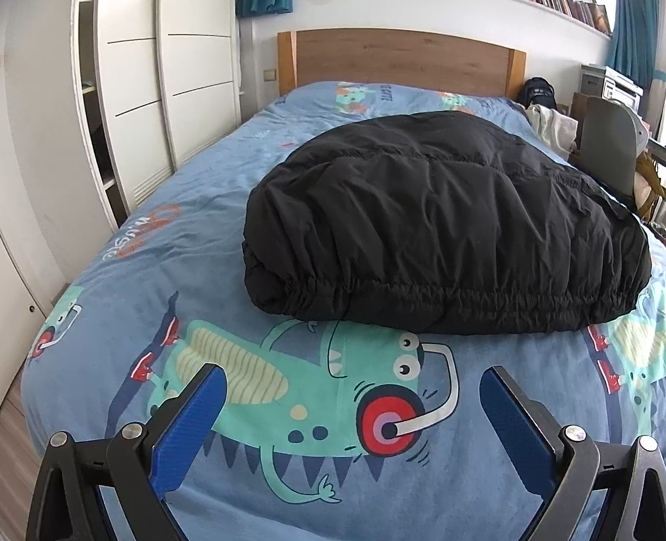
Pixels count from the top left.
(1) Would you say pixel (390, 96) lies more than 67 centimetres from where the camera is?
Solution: yes
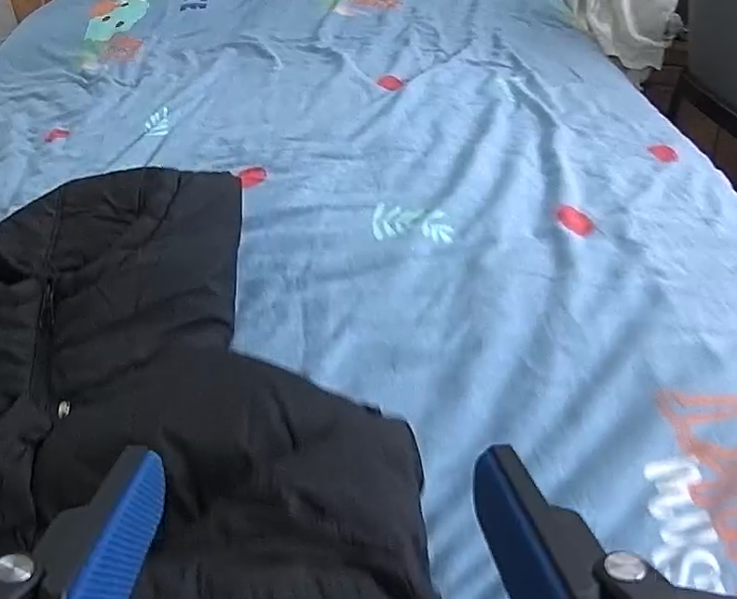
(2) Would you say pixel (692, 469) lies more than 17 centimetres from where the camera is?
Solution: yes
